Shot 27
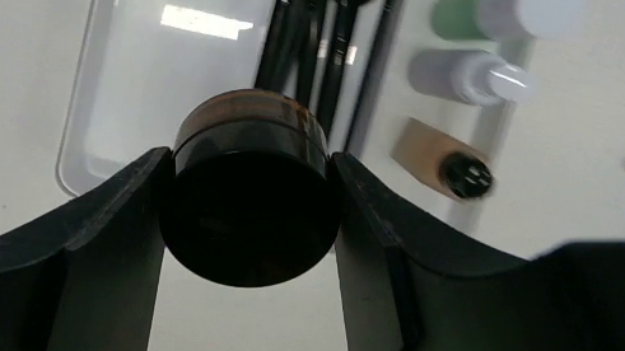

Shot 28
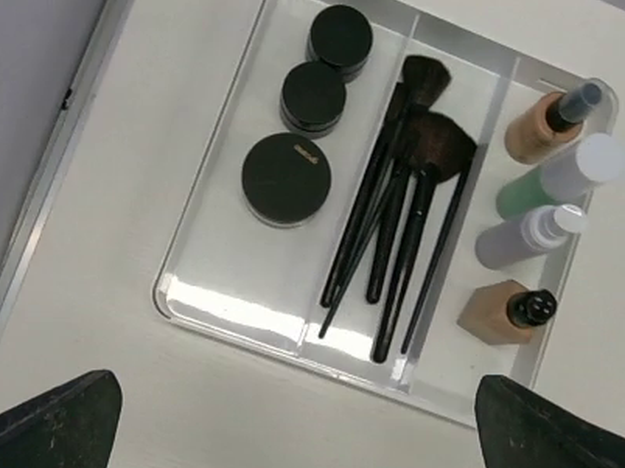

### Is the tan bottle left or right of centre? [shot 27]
Right.

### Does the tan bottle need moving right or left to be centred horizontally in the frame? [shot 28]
Left.

